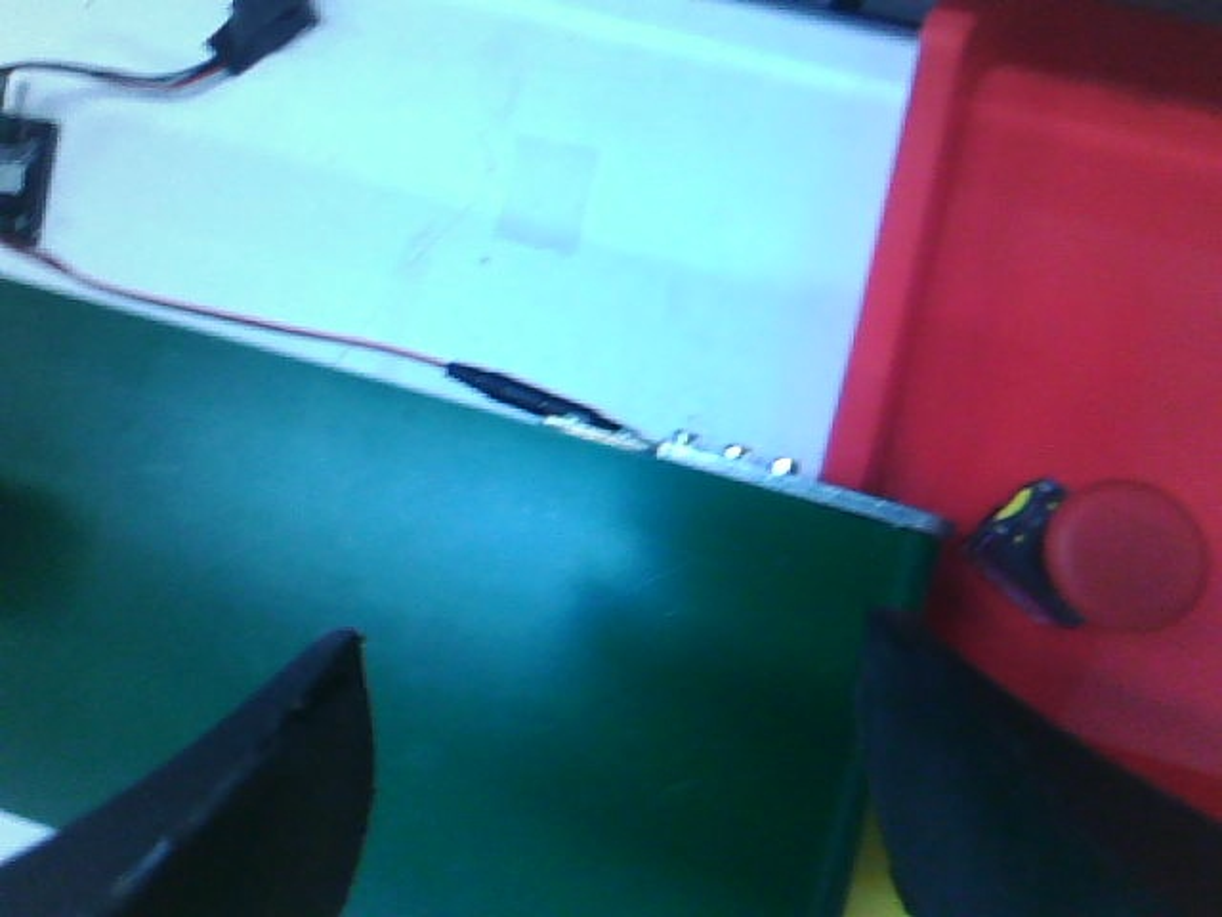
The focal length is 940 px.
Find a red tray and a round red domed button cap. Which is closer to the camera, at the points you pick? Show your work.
Red tray: at (1041, 329), depth: about 31.4 cm
Round red domed button cap: at (1127, 553), depth: about 23.4 cm
Compare the depths: 23.4 < 31.4
Closer: round red domed button cap
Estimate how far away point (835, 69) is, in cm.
33.1
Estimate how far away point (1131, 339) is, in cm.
31.1
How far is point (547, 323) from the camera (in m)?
0.329
